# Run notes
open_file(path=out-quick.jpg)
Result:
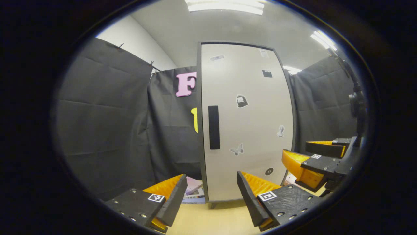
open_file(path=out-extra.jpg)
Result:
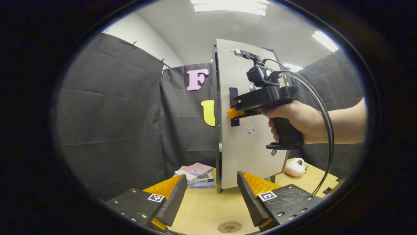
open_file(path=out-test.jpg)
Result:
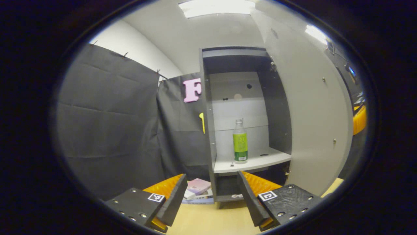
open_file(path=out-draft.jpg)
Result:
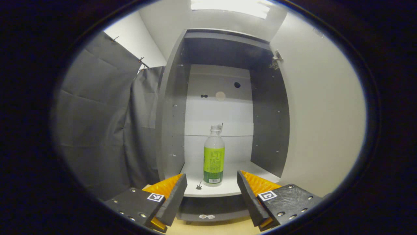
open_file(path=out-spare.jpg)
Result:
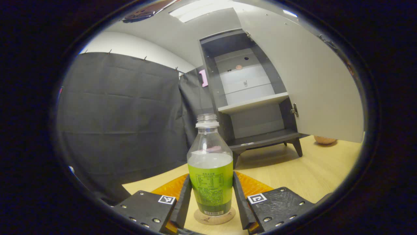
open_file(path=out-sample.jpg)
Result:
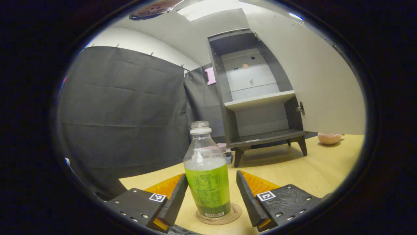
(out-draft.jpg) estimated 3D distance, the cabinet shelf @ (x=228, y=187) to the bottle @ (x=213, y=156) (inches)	5.4
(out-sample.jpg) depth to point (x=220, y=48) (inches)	28.1
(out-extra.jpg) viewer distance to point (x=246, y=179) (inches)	4.1
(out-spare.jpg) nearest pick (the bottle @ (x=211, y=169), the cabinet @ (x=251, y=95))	bottle
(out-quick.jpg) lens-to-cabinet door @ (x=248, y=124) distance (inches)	13.0
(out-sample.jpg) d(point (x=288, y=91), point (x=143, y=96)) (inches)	46.6
